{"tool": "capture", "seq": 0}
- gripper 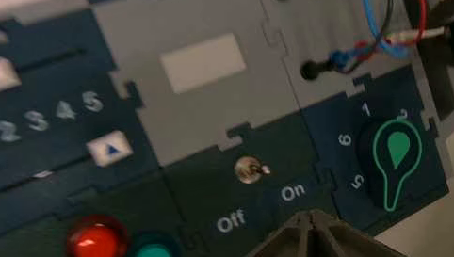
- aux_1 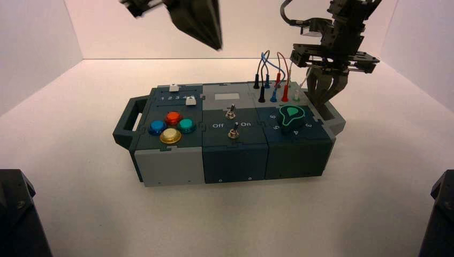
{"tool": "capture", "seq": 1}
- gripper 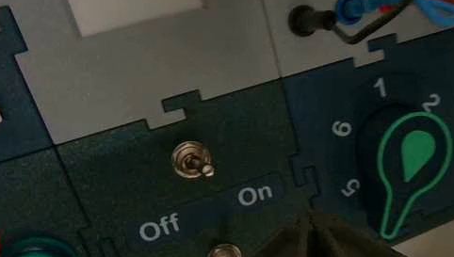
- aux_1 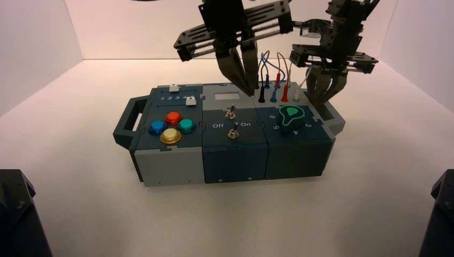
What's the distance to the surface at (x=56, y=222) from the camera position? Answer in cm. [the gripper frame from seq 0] 23.8 cm
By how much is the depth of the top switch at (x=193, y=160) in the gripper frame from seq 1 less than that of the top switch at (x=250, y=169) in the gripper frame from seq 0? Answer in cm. 8.0 cm
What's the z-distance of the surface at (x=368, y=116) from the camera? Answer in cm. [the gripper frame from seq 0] 28.7 cm
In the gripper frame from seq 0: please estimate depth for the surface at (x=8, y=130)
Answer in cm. 23.4 cm
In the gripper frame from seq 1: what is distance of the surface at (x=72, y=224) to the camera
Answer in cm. 18.2 cm
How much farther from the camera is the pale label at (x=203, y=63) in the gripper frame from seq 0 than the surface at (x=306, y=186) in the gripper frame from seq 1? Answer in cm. 6.3 cm
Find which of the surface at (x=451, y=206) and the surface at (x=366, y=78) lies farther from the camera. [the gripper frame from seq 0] the surface at (x=451, y=206)
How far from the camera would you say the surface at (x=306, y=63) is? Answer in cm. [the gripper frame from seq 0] 27.5 cm
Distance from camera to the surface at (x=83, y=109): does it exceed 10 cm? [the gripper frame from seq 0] yes
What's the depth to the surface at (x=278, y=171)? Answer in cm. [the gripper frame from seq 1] 19.4 cm
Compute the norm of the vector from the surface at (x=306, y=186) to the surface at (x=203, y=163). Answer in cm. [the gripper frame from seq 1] 5.3 cm
